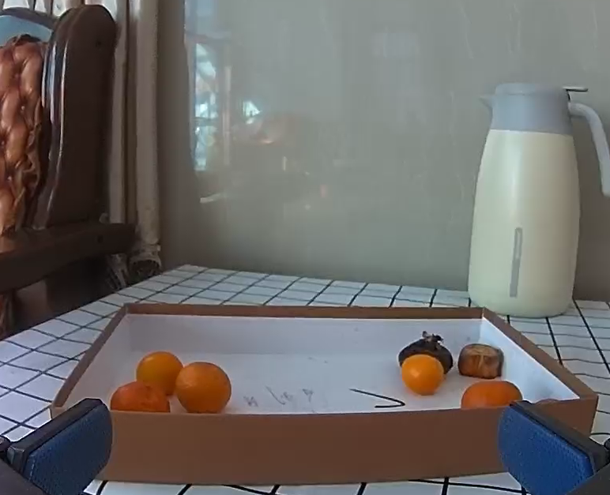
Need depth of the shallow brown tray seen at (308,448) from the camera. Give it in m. 0.325
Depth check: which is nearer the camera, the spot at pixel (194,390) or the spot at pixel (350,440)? spot at pixel (350,440)
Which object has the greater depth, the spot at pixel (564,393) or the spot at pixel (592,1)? spot at pixel (592,1)
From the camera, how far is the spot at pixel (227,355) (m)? 0.530
